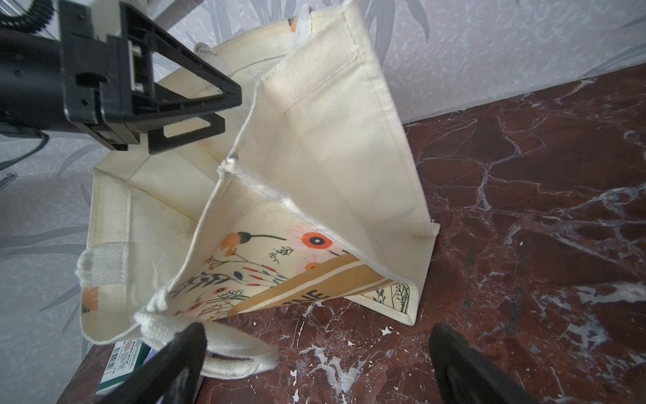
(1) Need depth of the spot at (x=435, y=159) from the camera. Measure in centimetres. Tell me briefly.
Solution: Close to 41.1 cm.
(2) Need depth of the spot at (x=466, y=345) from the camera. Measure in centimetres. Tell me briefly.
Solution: Close to 7.7 cm.
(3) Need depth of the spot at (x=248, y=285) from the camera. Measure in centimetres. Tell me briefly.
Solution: Close to 22.9 cm.
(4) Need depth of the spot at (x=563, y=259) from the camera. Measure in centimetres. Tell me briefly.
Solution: Close to 25.5 cm.
